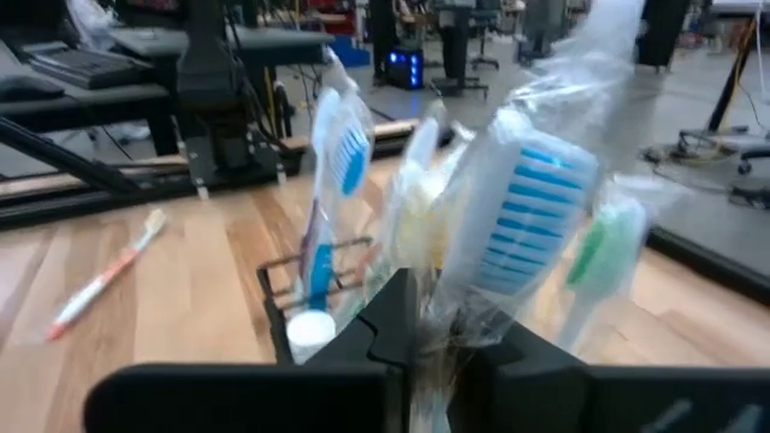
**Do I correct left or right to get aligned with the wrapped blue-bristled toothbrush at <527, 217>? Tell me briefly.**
Right, no doubt.

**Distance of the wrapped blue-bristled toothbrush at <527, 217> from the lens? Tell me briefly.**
Depth: 6.6 centimetres.

